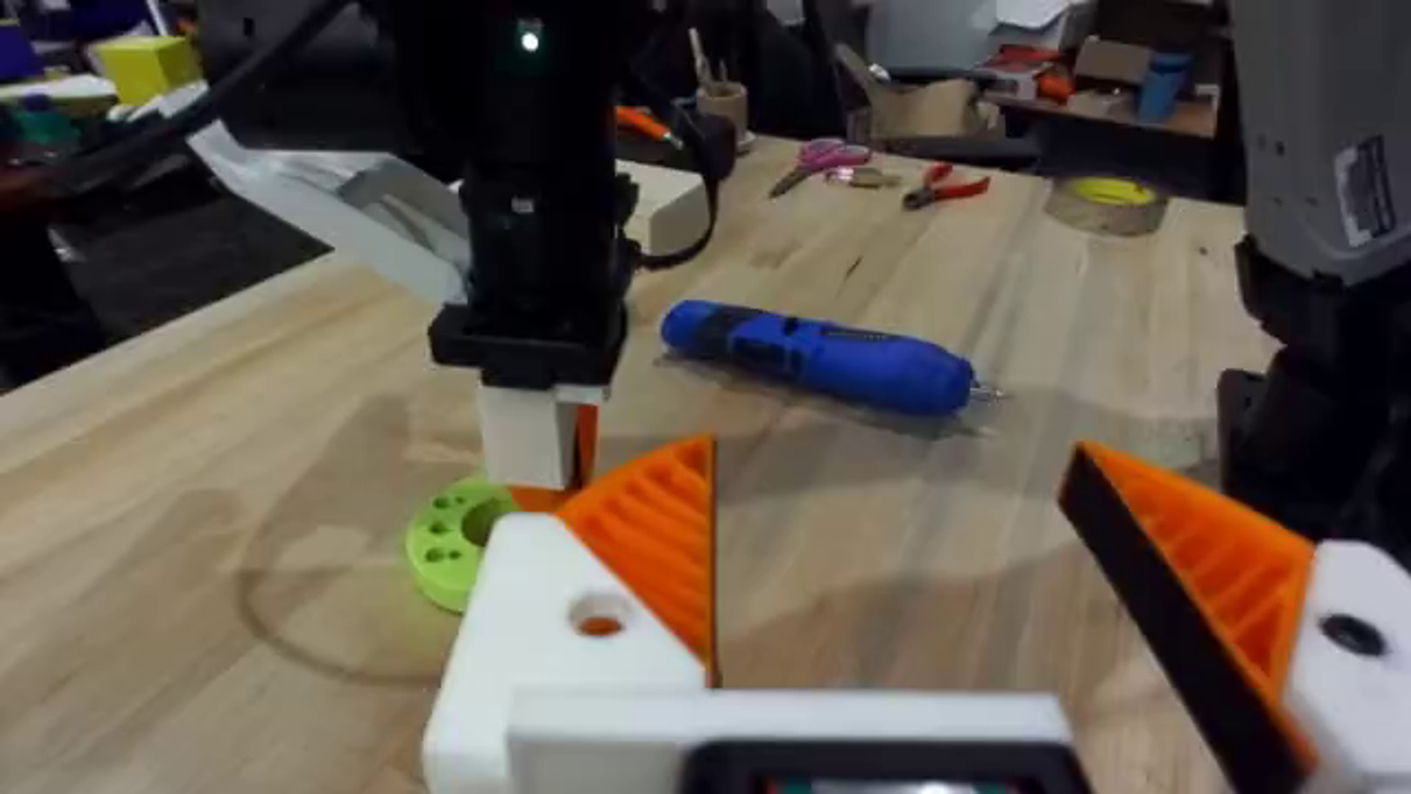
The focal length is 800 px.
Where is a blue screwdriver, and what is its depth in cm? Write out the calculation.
Position in the image: (885, 371)
Edges: (661, 328), (1001, 393)
Size in pixels = sqrt((1001 - 661)^2 + (393 - 328)^2) = 346 px
Real size: about 22.9 cm
Depth = focal length * real size / size in pixels = 800 * 22.9 / 346 = 52.9 cm
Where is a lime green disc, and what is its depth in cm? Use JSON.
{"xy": [448, 530], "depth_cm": 38.5}
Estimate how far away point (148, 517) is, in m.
0.422
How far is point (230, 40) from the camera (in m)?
0.237
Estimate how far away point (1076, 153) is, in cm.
191.3
